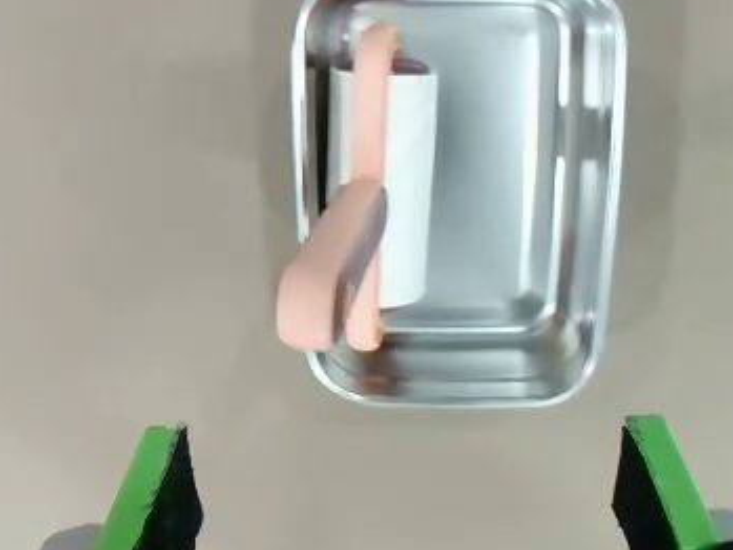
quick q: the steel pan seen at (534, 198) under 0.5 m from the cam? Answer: yes
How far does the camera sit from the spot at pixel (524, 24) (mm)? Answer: 322 mm
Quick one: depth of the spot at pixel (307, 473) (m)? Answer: 0.414 m
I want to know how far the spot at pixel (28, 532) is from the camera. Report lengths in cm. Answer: 45.0 cm
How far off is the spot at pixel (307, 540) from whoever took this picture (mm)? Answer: 432 mm
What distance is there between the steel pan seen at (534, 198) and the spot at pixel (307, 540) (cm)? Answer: 23.8 cm
